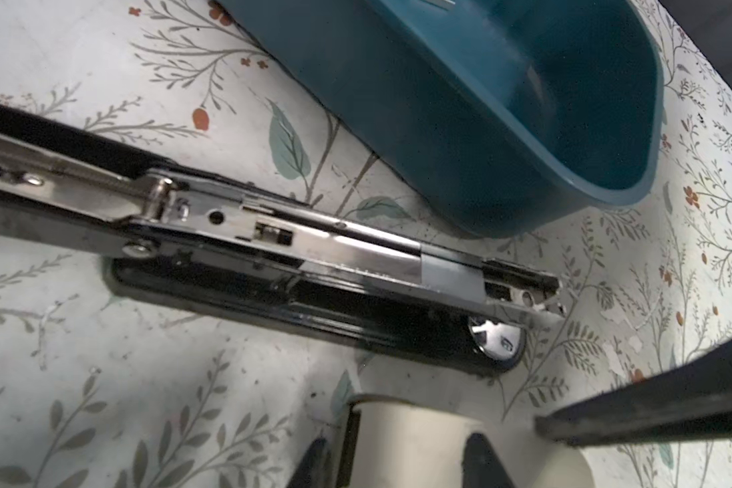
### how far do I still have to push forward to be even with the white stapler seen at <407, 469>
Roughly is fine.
13 mm

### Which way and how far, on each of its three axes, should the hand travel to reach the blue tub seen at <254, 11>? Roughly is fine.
left: 50 mm, up: 72 mm and forward: 118 mm

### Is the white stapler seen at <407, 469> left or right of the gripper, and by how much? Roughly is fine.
right: 4 mm

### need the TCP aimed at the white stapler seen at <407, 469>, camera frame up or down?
down

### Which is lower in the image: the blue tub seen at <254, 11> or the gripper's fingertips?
the gripper's fingertips

